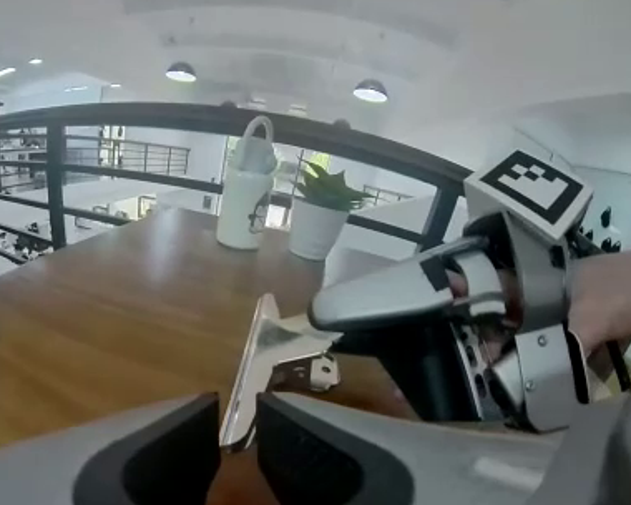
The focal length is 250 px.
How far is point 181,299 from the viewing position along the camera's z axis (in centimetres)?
22.6

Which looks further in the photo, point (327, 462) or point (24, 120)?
point (24, 120)

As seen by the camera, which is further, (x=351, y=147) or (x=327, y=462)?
(x=351, y=147)

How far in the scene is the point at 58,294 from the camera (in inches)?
6.08

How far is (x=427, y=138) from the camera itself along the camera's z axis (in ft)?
14.453

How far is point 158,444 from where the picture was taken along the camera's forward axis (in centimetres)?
5.6

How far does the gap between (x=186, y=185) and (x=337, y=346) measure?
741 millimetres

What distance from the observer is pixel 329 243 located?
46.4 centimetres

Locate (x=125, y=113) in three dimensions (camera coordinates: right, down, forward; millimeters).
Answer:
(-552, -456, 575)

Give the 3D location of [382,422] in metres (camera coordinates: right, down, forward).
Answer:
(0.026, 0.056, 0.077)

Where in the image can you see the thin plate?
[248, 376]

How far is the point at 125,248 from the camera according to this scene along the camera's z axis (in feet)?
0.941

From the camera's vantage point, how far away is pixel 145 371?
0.133 metres

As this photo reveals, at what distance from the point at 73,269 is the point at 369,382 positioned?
336mm

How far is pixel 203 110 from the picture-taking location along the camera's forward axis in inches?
24.03

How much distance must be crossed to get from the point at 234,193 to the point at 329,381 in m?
0.305

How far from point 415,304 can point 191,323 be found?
180 millimetres

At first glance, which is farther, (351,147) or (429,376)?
(351,147)
